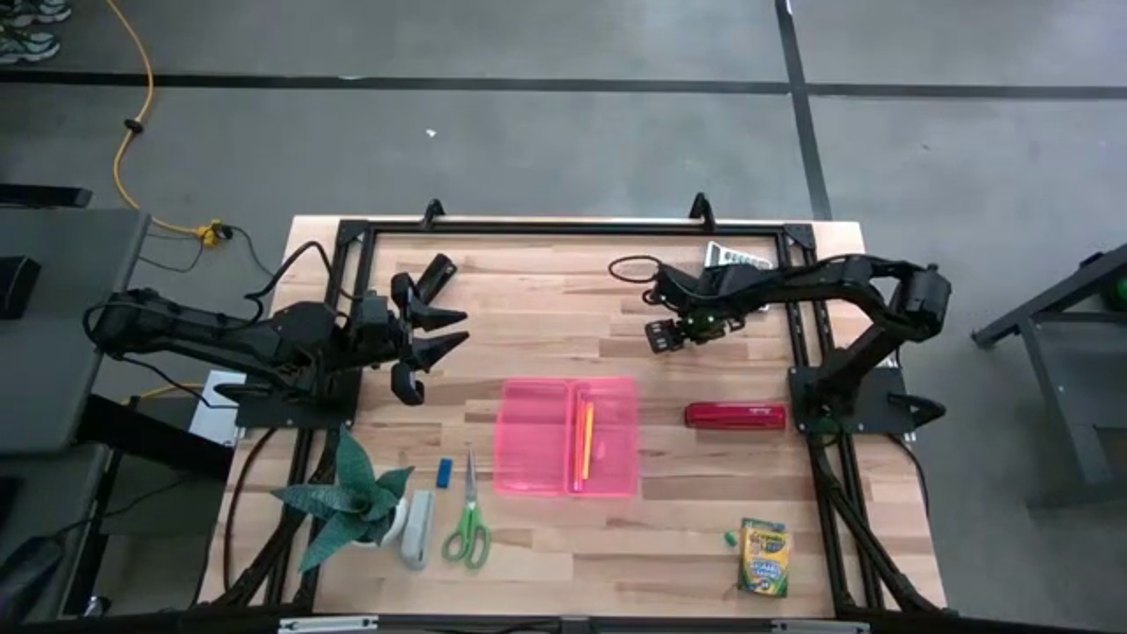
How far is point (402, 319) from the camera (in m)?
0.78
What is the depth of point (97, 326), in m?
0.77
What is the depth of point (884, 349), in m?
0.78
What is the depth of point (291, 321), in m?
0.70
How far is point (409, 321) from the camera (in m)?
0.79
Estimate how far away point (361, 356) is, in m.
0.76
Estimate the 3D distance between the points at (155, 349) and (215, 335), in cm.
12.5
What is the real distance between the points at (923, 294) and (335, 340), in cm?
73.6
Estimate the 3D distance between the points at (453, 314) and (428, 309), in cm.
3.6
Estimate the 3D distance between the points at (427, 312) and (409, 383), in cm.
11.6
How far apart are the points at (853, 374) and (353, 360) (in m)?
0.74
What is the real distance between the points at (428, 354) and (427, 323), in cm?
5.0
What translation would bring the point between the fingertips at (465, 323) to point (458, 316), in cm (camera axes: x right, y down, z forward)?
-1.1, -1.0, 0.7
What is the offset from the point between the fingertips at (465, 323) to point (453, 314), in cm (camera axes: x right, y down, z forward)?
-1.7, -1.2, 0.2
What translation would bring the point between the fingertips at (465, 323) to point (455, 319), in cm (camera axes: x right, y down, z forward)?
-1.7, -0.5, 1.3
